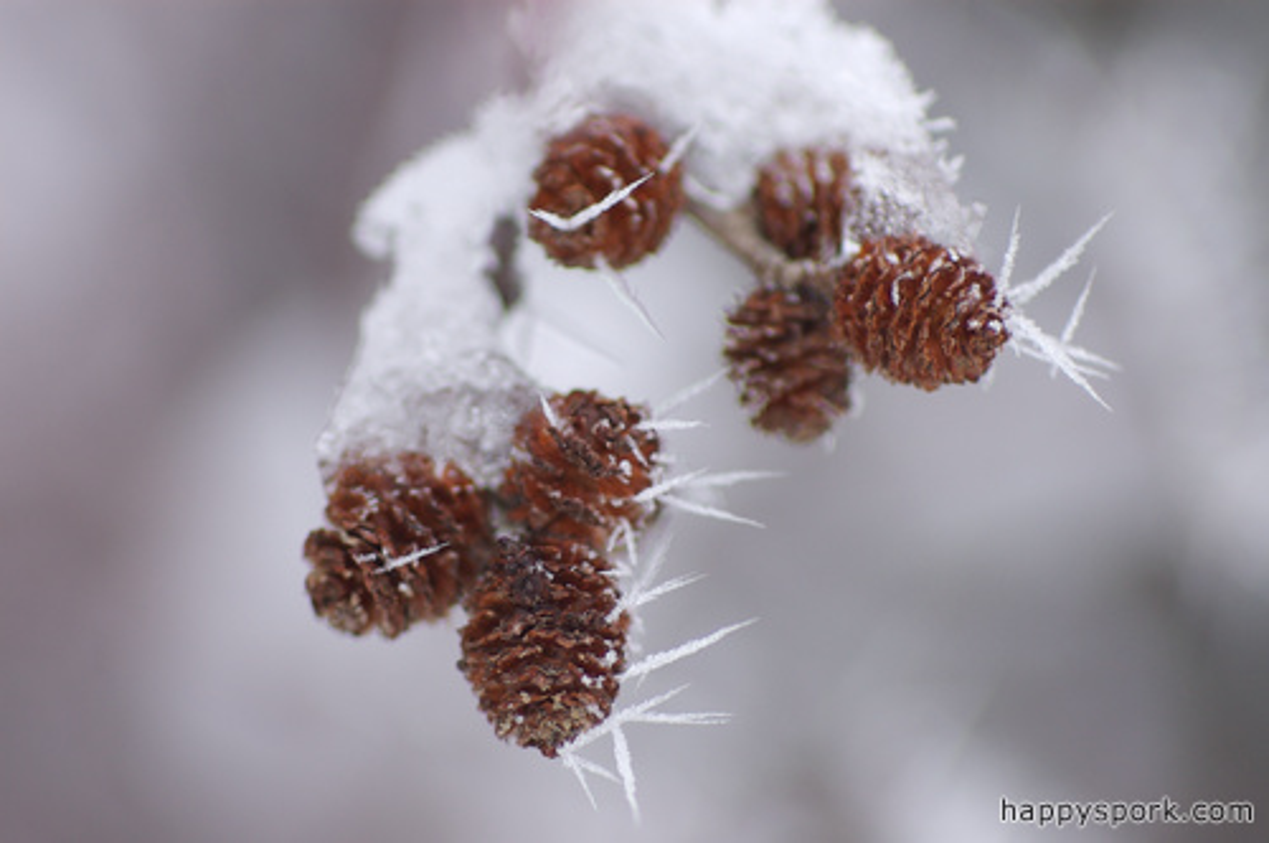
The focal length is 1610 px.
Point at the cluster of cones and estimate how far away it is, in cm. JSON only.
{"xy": [782, 318], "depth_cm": 11.7}
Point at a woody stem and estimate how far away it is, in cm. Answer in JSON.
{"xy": [757, 247], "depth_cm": 12.4}
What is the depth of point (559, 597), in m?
0.106
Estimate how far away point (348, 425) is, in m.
0.117
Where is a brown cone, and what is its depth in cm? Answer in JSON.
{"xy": [544, 643], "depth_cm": 10.4}
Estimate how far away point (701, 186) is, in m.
0.125
